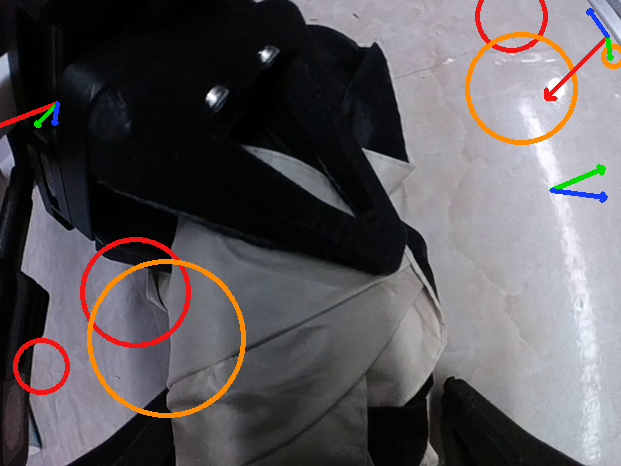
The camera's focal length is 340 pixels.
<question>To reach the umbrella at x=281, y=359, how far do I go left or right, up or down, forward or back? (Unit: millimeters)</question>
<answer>8 mm to the left, then 27 mm up, then 7 mm back</answer>
